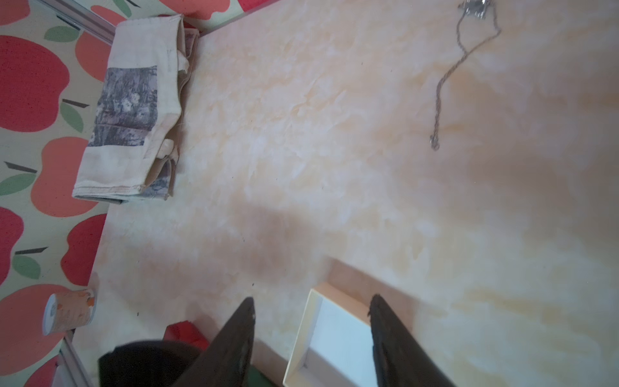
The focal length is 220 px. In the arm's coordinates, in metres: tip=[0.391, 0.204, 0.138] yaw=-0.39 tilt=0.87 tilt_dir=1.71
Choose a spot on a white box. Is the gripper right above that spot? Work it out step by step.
White box: pixel (332, 359)
Where the gripper would land: (380, 279)
Error right in the image ≈ -0.052 m
Error up in the image ≈ -0.071 m
Image right, in the arm's axes = (cos(yaw), sin(yaw)) = (cos(-0.39), sin(-0.39)) = (0.925, -0.380)
Image up, in the arm's axes = (-sin(yaw), cos(yaw)) = (0.380, 0.925)
Move = error right × image right + error up × image up = -0.052 × (0.925, -0.380) + (-0.071) × (0.380, 0.925) = (-0.075, -0.046) m
Goal = tip + move = (0.391, 0.204) + (-0.075, -0.046) = (0.316, 0.158) m
Length of the move = √((-0.075)² + (-0.046)²) = 0.088 m
Lined up (within 0.02 m)? 0.088 ≥ 0.02, so no
